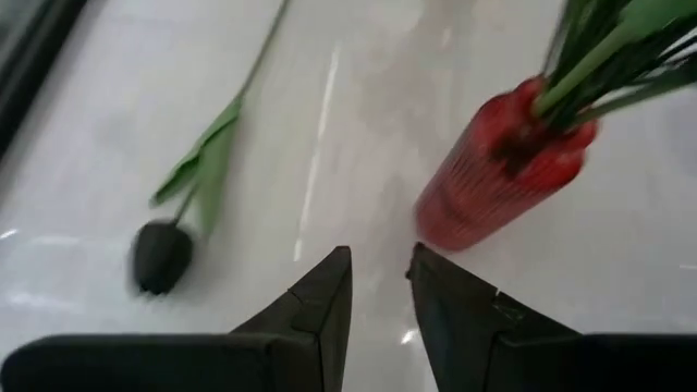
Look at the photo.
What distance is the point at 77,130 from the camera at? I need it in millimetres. 266mm
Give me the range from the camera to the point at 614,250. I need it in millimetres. 259mm
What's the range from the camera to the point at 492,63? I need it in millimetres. 318mm
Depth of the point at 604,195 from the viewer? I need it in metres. 0.276m
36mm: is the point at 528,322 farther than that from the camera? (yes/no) yes
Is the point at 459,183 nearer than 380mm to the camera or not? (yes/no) yes
